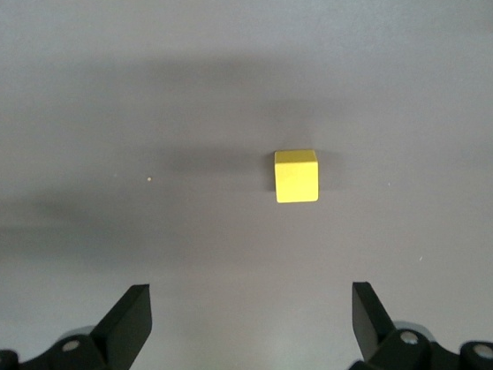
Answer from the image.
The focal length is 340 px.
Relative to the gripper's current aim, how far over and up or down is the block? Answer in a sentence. Lining up the fingers on the block means moving them 4 cm right and 2 cm up.
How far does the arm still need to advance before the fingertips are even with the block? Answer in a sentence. The block lies ahead of the gripper tips, along the gripper axis, by 24 cm.
